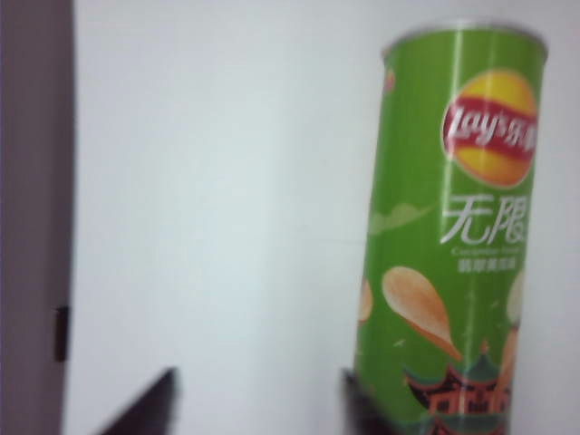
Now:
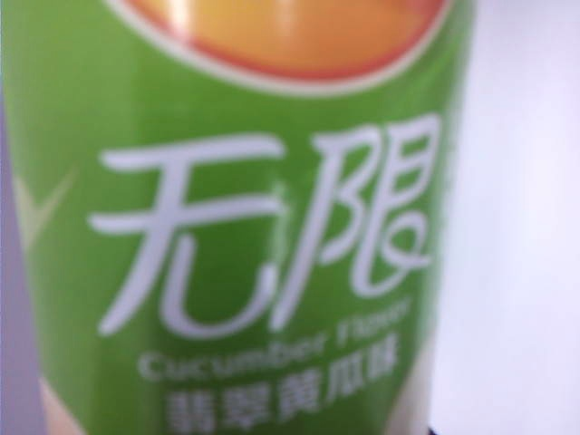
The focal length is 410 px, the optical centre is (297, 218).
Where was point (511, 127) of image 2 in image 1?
hidden
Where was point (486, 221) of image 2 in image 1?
hidden
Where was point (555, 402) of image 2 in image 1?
out of view
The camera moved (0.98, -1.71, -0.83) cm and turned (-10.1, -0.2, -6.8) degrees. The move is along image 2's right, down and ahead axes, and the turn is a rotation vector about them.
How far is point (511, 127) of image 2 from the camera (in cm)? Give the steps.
In image 1: hidden, so can't triangulate
Estimated depth ≈ 19.6 cm
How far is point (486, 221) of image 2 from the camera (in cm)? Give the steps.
In image 1: hidden, so can't triangulate
Estimated depth ≈ 20.4 cm
